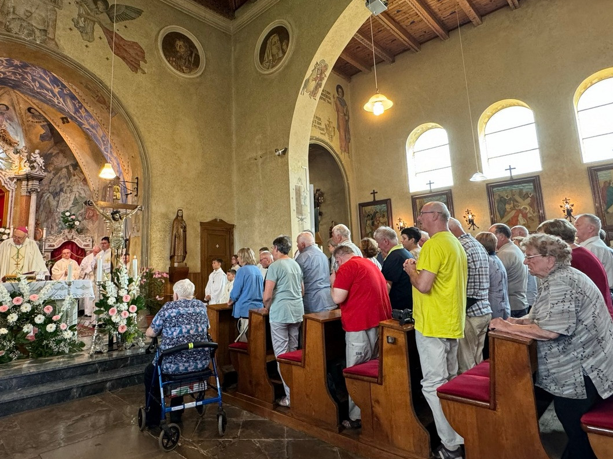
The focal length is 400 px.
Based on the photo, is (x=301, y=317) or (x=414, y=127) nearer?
(x=301, y=317)

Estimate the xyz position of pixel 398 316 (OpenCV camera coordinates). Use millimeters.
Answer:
(668, 643, 3161)

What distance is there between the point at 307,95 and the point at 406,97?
218 inches

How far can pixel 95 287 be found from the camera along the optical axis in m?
7.21

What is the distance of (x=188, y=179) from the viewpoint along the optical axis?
870 centimetres

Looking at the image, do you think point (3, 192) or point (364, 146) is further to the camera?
point (364, 146)

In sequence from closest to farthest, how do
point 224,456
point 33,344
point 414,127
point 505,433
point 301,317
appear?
point 505,433, point 224,456, point 301,317, point 33,344, point 414,127

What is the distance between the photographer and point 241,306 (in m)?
4.58

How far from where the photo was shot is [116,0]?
7.87m

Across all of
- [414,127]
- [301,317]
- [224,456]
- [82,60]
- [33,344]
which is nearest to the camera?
[224,456]

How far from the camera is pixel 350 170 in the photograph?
44.3 feet

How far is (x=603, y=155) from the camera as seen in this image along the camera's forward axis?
10043mm

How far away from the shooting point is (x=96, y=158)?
982 cm

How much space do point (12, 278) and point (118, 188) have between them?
257 cm

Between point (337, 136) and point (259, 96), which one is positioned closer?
point (259, 96)

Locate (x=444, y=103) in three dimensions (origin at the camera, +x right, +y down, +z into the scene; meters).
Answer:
(3.94, -3.73, 12.07)

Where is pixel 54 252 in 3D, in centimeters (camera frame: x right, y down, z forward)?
(-734, 66, 1103)

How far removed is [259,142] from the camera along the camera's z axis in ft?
29.7

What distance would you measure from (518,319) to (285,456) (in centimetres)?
194

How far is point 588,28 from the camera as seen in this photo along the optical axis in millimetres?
10074

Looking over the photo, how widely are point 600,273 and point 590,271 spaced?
0.07 metres

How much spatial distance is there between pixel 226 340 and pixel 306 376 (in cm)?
169

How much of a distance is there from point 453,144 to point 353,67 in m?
4.37
